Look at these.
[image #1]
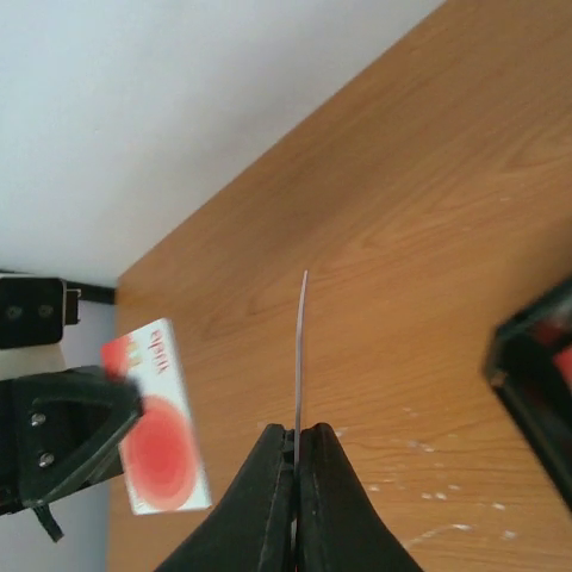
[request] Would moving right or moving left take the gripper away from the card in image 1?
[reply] Right
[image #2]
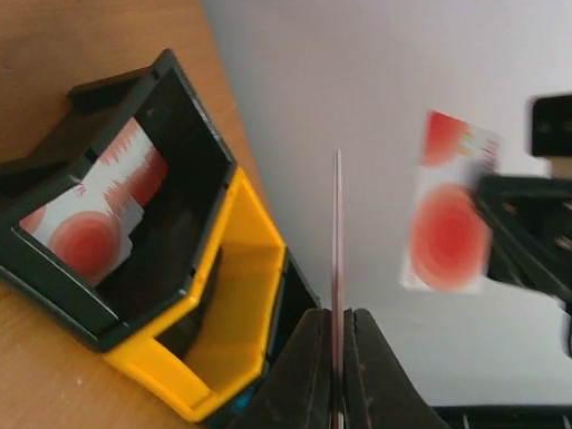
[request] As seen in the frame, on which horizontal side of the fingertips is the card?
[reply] Right
